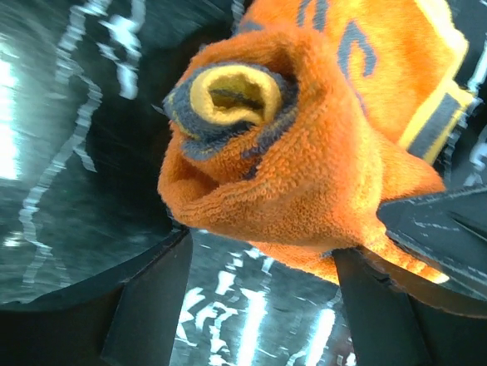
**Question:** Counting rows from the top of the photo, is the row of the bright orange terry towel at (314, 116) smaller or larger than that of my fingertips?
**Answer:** The row number is smaller for the bright orange terry towel at (314, 116).

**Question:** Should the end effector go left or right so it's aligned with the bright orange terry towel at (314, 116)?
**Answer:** Hmm, right.

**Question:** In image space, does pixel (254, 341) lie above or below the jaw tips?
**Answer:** In the camera image, pixel (254, 341) is below the jaw tips.

